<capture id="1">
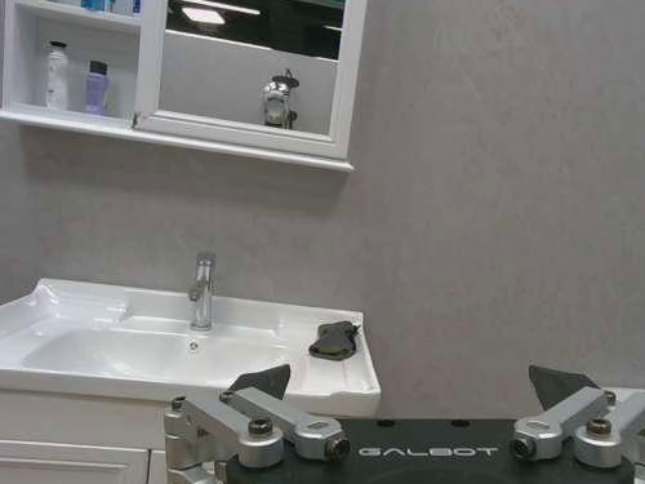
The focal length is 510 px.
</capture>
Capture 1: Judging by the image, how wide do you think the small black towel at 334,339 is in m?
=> Around 0.085 meters
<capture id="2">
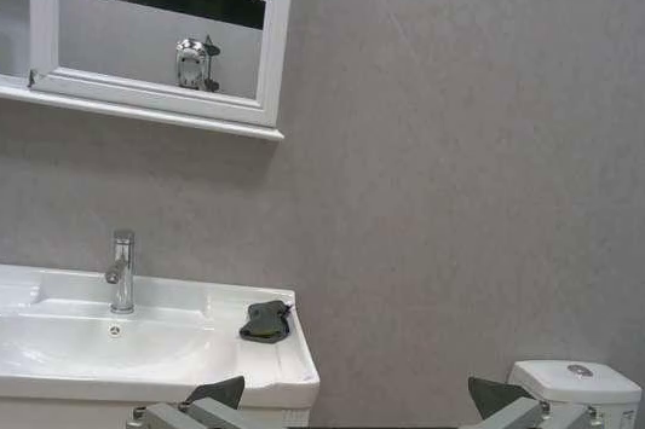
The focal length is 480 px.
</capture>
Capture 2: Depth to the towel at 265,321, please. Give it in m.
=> Around 0.985 meters
